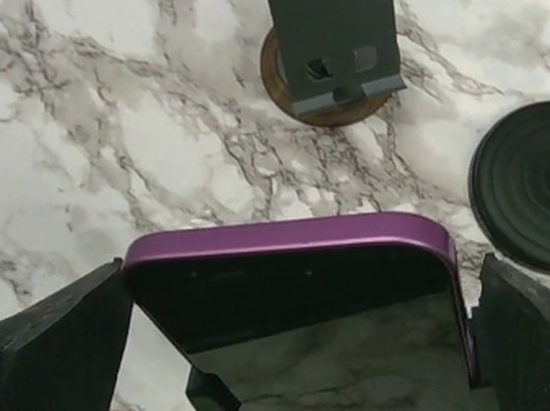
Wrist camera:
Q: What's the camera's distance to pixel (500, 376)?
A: 0.128 m.
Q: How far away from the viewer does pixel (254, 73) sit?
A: 0.435 m.
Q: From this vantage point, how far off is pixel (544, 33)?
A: 0.420 m.
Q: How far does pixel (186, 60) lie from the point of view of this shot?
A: 0.444 m.
